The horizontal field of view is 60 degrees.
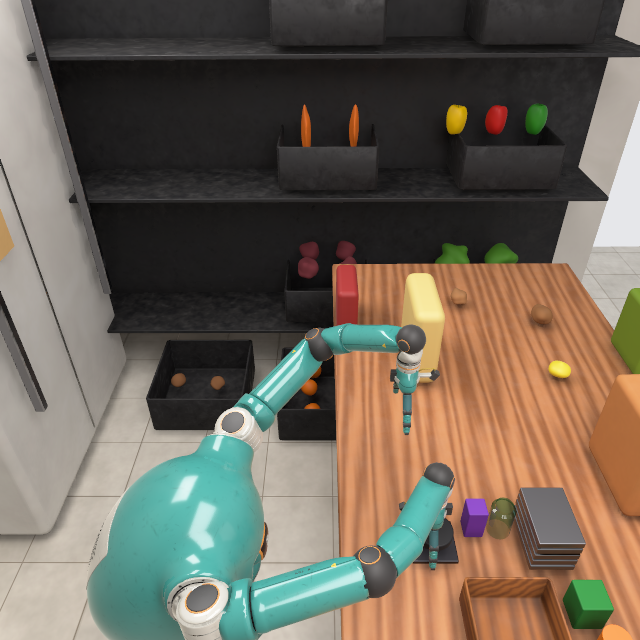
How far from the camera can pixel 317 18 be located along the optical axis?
2.117 meters

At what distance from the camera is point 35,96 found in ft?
7.322

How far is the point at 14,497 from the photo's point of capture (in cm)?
219.3

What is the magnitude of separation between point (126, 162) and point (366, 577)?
95.14 inches

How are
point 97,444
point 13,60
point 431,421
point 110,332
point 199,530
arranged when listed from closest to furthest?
point 199,530 → point 431,421 → point 13,60 → point 97,444 → point 110,332

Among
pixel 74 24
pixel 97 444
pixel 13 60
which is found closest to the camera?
pixel 13 60

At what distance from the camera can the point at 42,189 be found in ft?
7.499

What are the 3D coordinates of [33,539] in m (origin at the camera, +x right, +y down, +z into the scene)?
(-1.219, 0.934, 2.355)

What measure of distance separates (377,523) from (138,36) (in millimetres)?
2260

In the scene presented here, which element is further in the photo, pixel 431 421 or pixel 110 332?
pixel 110 332

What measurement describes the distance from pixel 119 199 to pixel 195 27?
82.7cm

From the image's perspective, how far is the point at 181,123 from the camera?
2.678 m

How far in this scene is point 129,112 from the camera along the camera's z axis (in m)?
2.648

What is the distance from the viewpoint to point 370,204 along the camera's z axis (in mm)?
2921

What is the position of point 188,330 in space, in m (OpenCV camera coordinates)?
(-0.703, 0.056, 2.958)

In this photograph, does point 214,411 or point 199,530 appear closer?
point 199,530

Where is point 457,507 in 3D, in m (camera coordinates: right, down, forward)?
(0.378, 0.515, 1.521)

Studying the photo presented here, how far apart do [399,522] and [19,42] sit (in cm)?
220.3

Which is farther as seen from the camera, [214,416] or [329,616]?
[214,416]

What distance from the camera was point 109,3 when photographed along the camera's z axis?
2.379 m

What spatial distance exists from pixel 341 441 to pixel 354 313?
0.543 meters

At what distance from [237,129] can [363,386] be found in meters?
1.500

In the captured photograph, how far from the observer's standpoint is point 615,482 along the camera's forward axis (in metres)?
1.518
